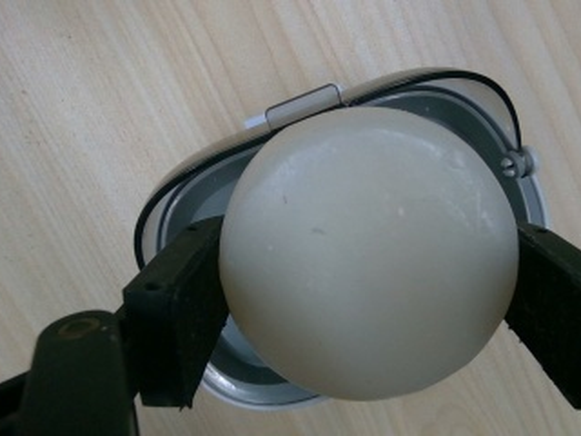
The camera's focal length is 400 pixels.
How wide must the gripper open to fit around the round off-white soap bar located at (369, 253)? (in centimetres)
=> 6.1
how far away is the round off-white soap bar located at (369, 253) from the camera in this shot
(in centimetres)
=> 7.5
